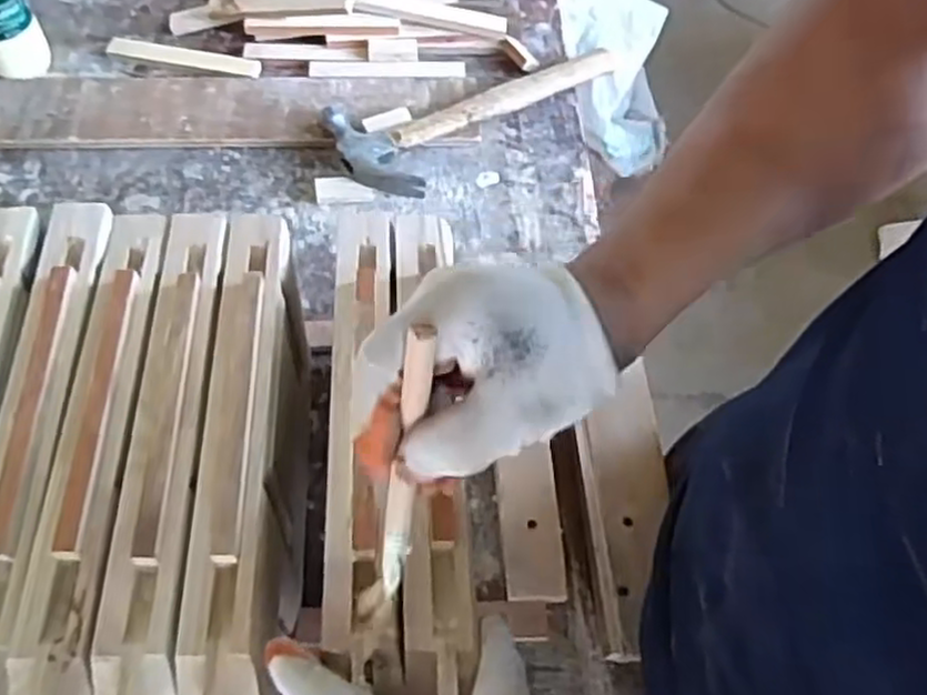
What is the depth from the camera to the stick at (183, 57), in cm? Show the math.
Edge pixels: (107, 45), (261, 71)
Actual size across the line of sight ≈ 17.6 cm
Size in pixels = √((261 − 107)² + (71 − 45)²) = 156 px
Focal length ≈ 780 px
Distance from the camera = focal length × actual size ÷ size in pixels = 780 × 17.6 ÷ 156 = 88.0 cm
